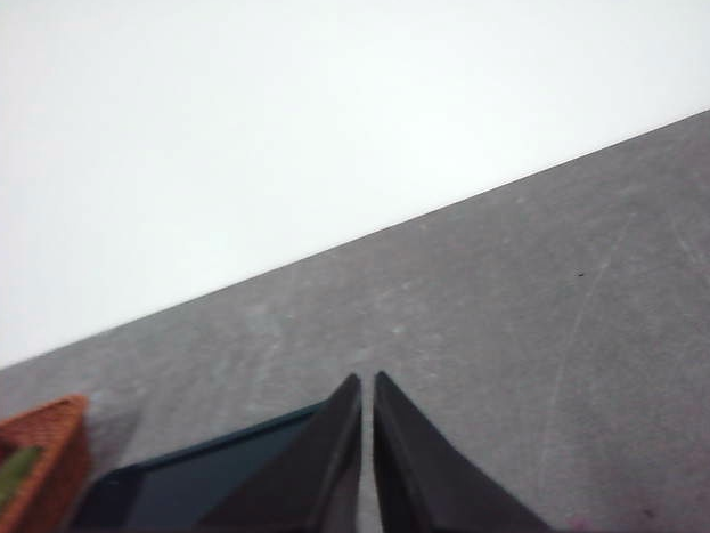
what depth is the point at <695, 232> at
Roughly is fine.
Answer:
Somewhere near 48 cm.
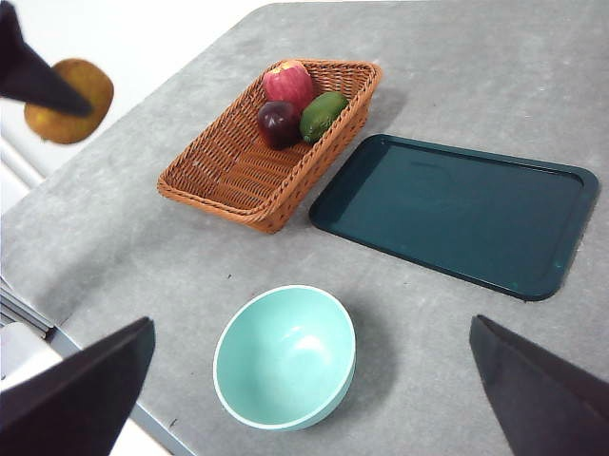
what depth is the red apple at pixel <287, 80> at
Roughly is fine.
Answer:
Somewhere near 58 cm.
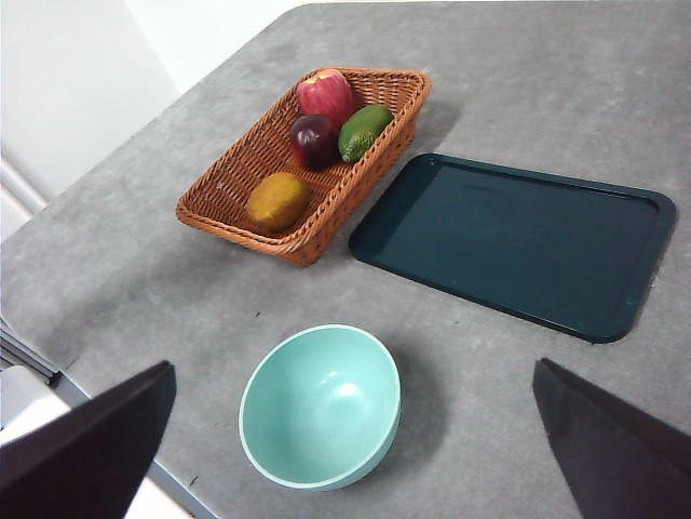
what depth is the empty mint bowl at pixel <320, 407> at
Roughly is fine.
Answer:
Somewhere near 39 cm.
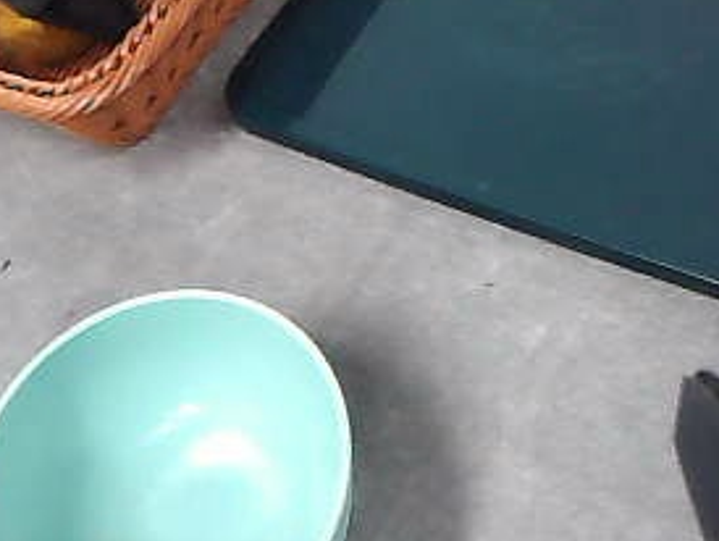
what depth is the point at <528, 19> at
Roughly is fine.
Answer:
Somewhere near 48 cm.
